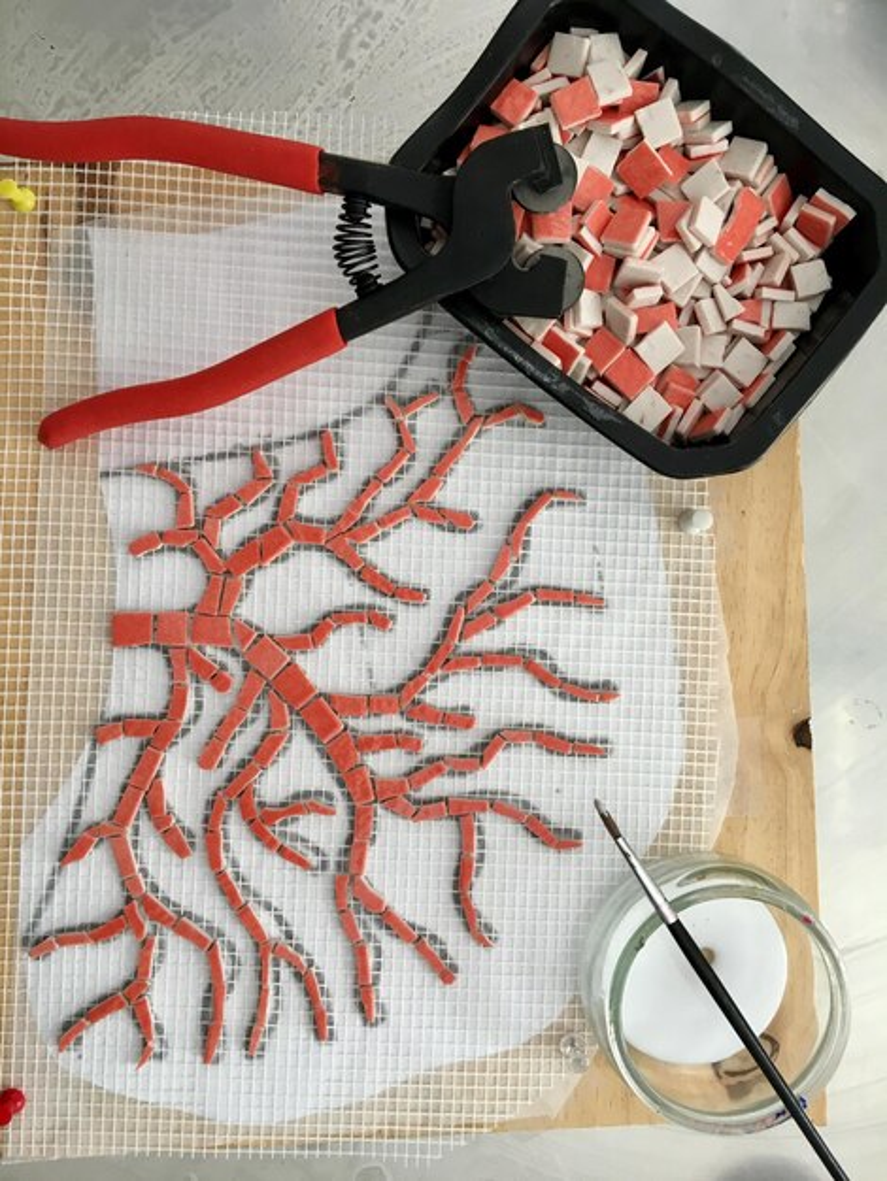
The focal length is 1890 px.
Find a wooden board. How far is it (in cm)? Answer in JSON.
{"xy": [757, 715], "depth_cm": 61.6}
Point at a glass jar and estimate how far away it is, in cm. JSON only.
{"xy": [782, 1032], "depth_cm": 59.1}
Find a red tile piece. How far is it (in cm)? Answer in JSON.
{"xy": [740, 225], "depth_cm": 59.0}
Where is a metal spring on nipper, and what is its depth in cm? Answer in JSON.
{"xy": [357, 246], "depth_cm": 58.7}
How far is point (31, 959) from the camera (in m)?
0.59
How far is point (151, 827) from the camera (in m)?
0.60
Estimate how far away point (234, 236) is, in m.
0.61
